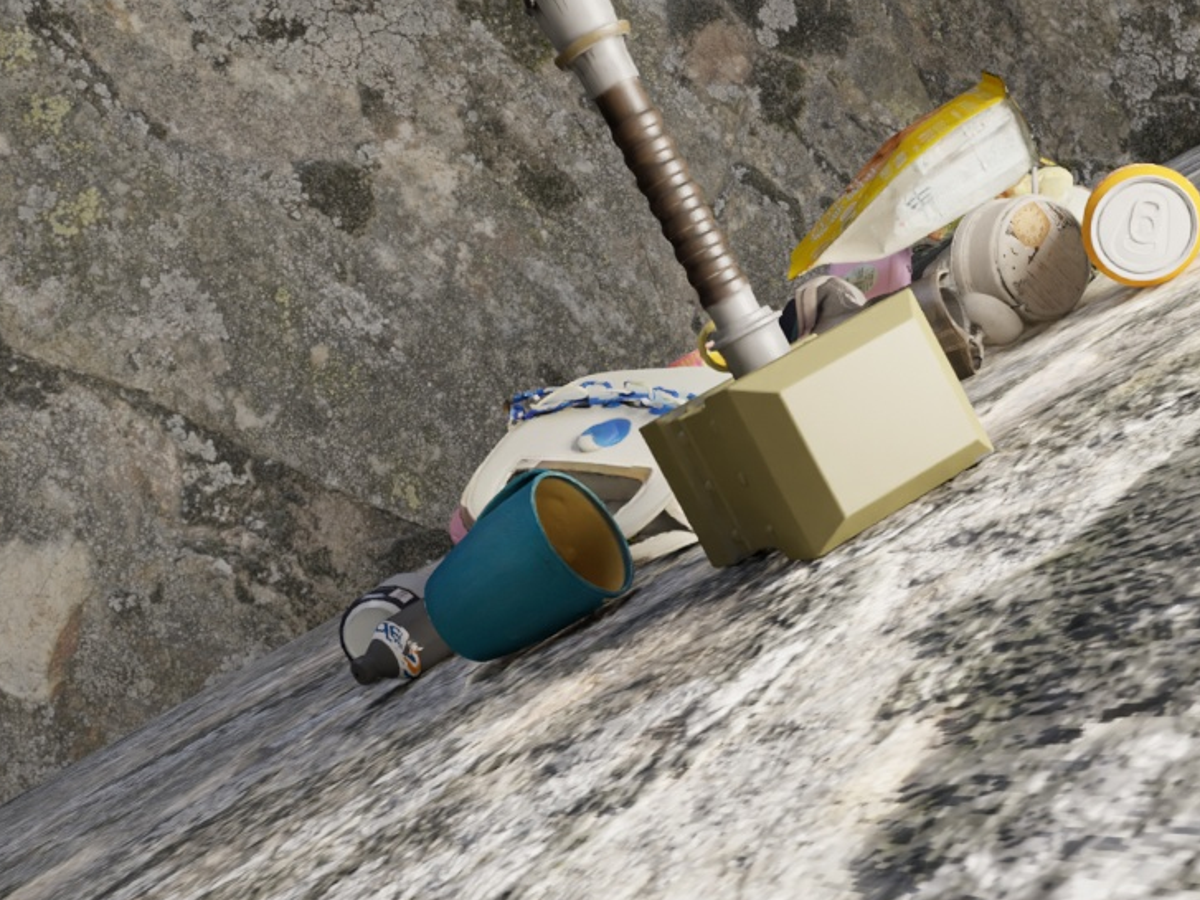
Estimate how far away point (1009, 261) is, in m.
1.25
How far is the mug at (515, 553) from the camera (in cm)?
89.7
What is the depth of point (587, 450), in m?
0.96
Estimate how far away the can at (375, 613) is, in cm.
122.7
